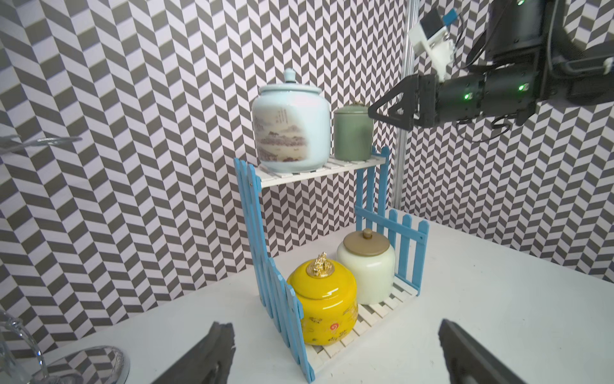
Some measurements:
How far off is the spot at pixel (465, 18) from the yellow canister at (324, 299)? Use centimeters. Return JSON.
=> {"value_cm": 87}
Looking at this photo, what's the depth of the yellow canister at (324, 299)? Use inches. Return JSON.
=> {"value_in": 14}
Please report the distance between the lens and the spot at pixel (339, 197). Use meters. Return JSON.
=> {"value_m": 0.78}
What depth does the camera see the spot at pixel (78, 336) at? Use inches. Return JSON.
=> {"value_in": 16}
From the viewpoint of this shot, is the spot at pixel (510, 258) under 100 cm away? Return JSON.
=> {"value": true}
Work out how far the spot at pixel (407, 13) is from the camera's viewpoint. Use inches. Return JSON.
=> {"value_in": 30}
